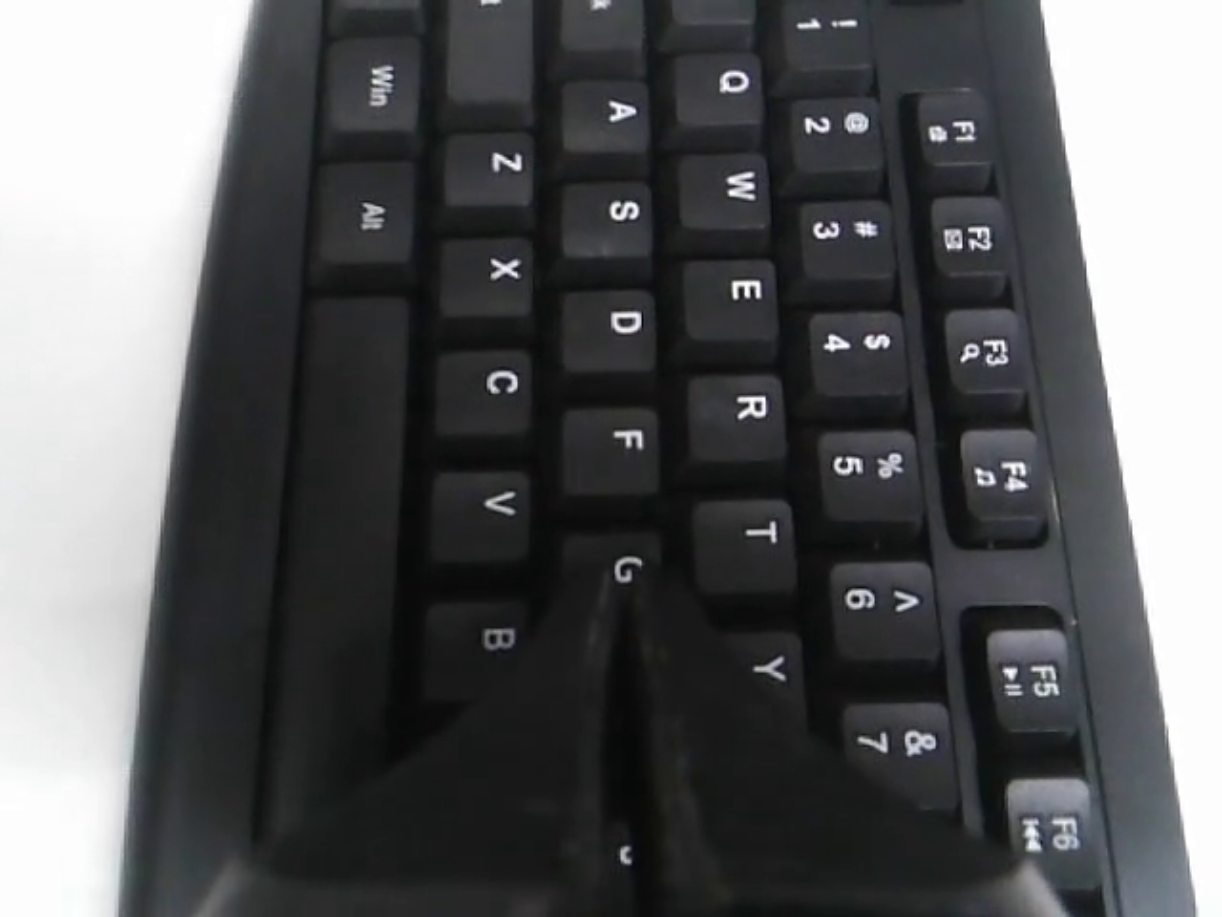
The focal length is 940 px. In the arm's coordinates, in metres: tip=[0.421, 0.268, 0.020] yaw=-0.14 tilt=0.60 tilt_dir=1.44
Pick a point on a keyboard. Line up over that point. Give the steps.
Keyboard: pixel (621, 323)
Spot straight below the gripper: (619, 681)
Gap right in the image ≈ 0.001 m
Gap up in the image ≈ 0.053 m
Image right, in the arm's axes = (cos(yaw), sin(yaw)) = (cos(-0.14), sin(-0.14)) = (0.990, -0.140)
Image up, in the arm's axes = (-sin(yaw), cos(yaw)) = (0.140, 0.990)
Move = gap right × image right + gap up × image up = 0.001 × (0.990, -0.140) + 0.053 × (0.140, 0.990) = (0.008, 0.052) m
Goal = tip + move = (0.421, 0.268) + (0.008, 0.052) = (0.429, 0.320) m
Distance to move = √(0.008² + 0.052²) = 0.053 m
Lined up to begin with (within 0.02 m)? 0.053 ≥ 0.02, so no
